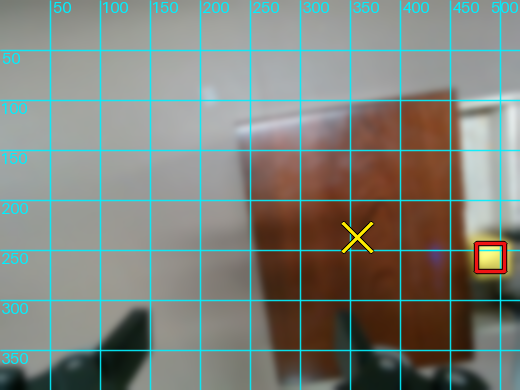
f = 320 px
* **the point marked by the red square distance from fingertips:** 40.7 cm
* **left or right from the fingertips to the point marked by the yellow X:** Right
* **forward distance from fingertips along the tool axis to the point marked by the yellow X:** 21.6 cm
